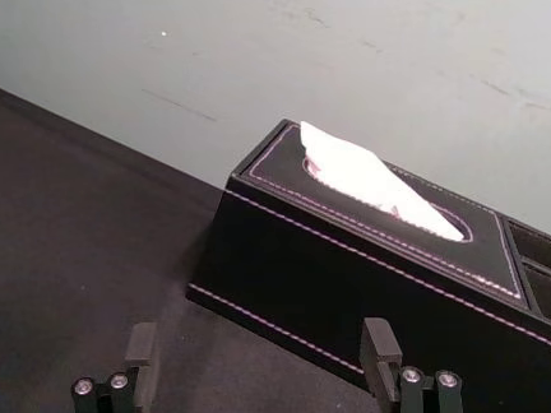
Guess how far the point at (226, 208) is from the lens. I need it in cm. Use a full sentence.
The camera depth at the point at (226, 208) is 29.0 centimetres.

Need depth of the point at (198, 398) from the camera. I need it in cm. Use a full sentence.
The distance between the camera and the point at (198, 398) comes out to 26.7 centimetres.

Can you tell how much farther the camera is from the point at (287, 105) than from the point at (304, 337) (cm)? Use a full sentence.
Along the optical axis, the point at (287, 105) is offset behind the point at (304, 337) by 36.0 centimetres.

So how far away from us is the point at (415, 29) in this picture (cm)? Use a full sentence.
Looking through the camera, the point at (415, 29) is about 59.6 centimetres away.

